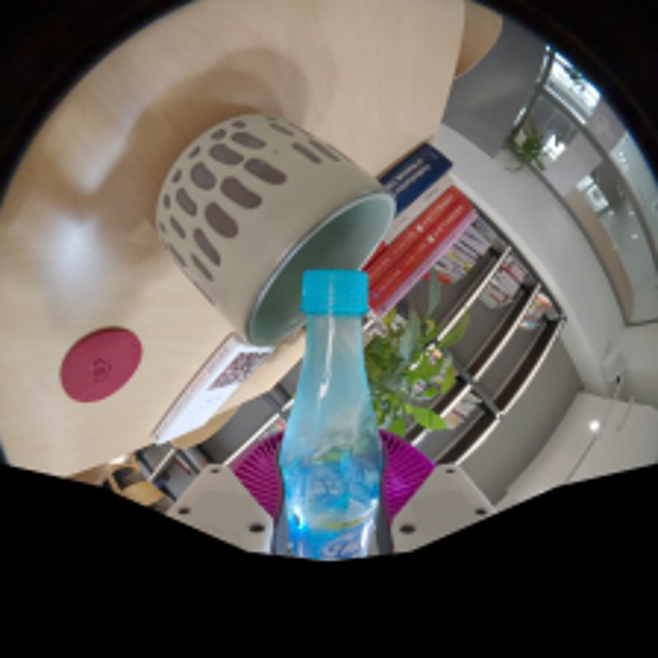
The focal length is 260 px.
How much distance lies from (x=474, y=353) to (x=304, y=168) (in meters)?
2.19

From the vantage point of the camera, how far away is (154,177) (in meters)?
0.09

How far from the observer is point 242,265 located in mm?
76

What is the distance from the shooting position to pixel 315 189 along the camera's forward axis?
7.2 centimetres

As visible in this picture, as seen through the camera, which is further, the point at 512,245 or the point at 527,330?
the point at 527,330

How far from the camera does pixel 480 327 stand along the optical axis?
6.201 feet

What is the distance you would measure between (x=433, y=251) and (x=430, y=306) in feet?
0.65

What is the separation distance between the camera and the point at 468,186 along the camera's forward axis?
1578 mm

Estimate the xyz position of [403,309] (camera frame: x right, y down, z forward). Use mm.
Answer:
(557, -138, 1884)

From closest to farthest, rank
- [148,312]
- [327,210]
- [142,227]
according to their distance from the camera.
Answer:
[327,210], [142,227], [148,312]

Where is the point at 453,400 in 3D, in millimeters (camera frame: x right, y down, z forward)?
(877, 516, 1620)

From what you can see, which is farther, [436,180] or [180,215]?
[436,180]

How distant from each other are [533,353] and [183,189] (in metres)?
2.47

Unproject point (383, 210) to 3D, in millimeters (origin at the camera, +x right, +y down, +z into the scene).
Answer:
(26, -57, 113)

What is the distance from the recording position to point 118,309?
0.424ft

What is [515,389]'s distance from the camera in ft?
5.34

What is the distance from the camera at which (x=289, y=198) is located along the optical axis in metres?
0.07

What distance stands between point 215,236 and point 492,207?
7.129ft

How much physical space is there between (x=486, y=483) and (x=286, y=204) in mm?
2804

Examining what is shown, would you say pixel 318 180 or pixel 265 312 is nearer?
pixel 318 180

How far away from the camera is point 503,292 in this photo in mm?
1681

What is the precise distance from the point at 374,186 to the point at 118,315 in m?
0.18

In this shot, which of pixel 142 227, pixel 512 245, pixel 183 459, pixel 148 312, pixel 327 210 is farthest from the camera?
pixel 183 459
